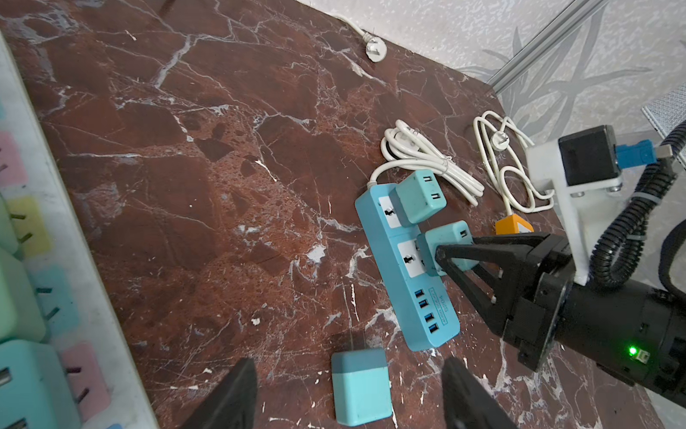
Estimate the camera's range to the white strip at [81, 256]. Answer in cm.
~16.8 centimetres.
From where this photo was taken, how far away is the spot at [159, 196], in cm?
~23.0 centimetres.
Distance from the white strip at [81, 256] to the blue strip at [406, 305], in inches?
~9.7 inches.
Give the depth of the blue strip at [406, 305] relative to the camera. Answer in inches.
~11.1 inches.
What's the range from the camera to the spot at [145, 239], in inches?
~8.4 inches.
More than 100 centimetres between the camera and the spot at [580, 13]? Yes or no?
No.
